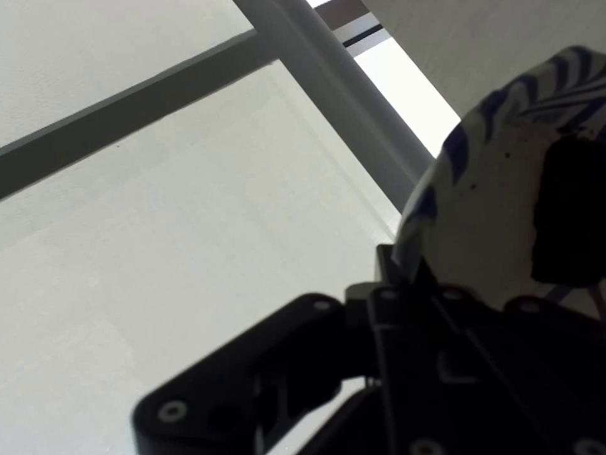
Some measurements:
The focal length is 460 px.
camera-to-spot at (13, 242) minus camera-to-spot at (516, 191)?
12.1 inches
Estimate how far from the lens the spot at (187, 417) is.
3.3 inches
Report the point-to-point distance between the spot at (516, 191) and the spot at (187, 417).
5.7 inches
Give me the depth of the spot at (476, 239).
6.9 inches
